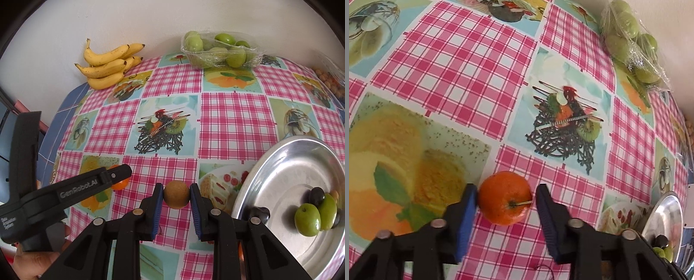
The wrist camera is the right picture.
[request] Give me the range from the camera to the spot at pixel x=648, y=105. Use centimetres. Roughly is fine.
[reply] Depth: 27 centimetres.
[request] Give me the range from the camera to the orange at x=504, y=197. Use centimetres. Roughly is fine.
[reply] Depth: 11 centimetres.
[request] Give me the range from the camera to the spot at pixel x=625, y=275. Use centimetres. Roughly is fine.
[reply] Depth: 5 centimetres.
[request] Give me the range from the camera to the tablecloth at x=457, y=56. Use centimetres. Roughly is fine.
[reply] Depth: 15 centimetres.
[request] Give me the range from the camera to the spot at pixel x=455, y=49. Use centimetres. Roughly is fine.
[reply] Depth: 15 centimetres.
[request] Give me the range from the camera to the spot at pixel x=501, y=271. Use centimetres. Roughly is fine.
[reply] Depth: 12 centimetres.
